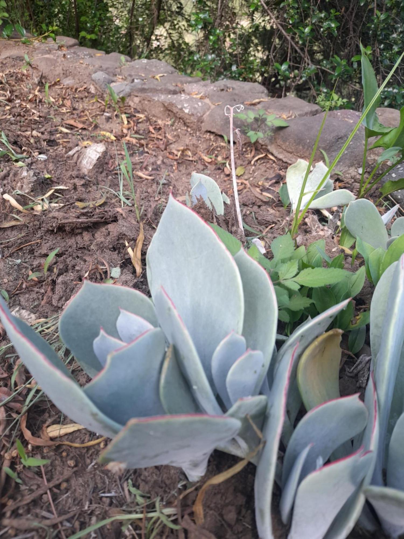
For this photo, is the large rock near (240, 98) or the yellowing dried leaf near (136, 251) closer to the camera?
yellowing dried leaf
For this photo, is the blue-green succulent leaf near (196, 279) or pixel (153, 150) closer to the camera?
blue-green succulent leaf near (196, 279)
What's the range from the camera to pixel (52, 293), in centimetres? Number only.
71.2
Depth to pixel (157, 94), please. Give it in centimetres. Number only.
122.8
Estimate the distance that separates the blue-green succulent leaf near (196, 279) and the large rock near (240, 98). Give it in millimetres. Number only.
860
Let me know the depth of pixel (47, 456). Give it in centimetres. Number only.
55.3
